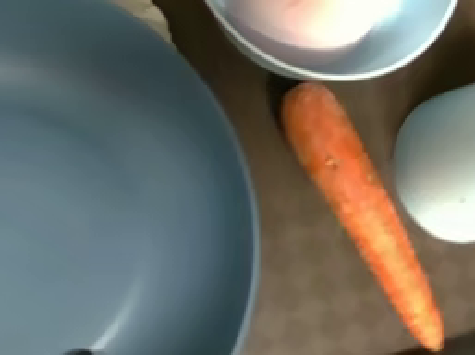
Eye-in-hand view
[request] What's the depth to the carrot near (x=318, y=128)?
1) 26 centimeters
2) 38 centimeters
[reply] 1
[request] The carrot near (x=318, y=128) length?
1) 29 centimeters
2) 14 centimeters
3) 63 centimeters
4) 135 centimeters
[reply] 2
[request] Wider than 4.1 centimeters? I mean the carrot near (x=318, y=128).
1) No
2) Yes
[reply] 1
